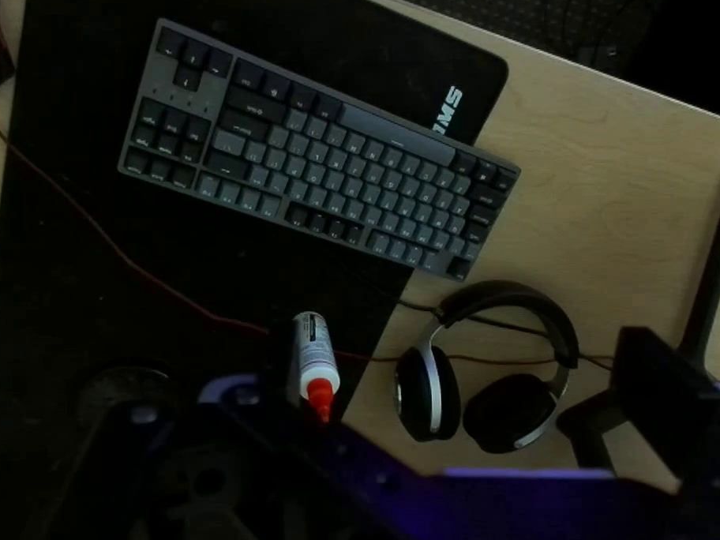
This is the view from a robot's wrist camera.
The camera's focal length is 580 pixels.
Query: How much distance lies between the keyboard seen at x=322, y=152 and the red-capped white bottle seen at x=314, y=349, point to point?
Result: 7.7 inches.
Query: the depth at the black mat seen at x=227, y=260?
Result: 23.0 inches.
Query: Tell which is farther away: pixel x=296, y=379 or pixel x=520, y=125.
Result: Pixel x=520, y=125.
